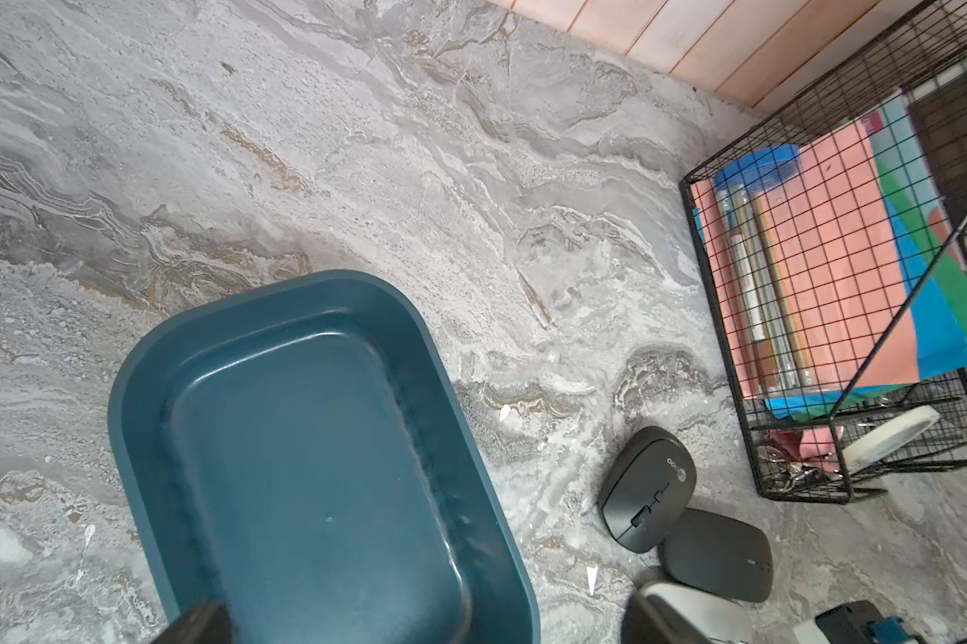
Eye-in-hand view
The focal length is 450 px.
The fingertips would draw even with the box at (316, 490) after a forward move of 0.16 metres.
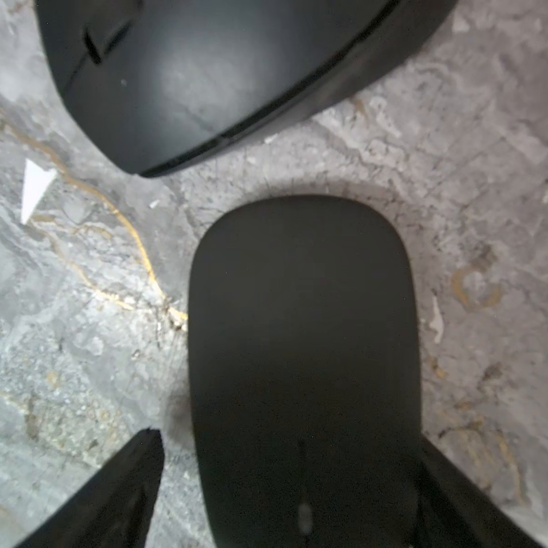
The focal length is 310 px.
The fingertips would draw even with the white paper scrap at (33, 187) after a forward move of 0.03 metres.
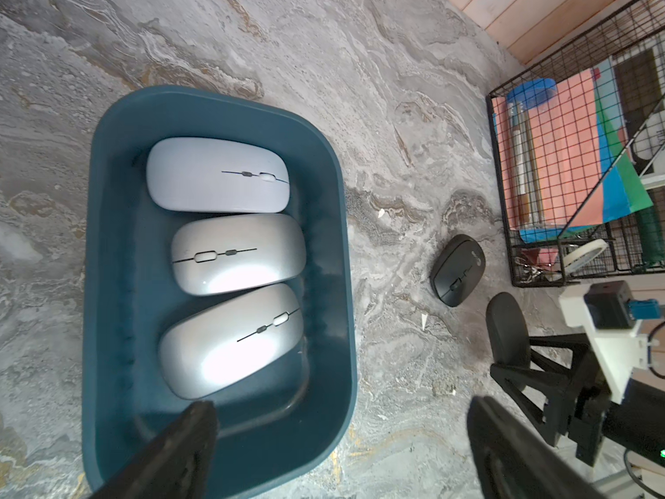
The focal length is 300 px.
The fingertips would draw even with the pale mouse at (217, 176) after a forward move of 0.17 metres.
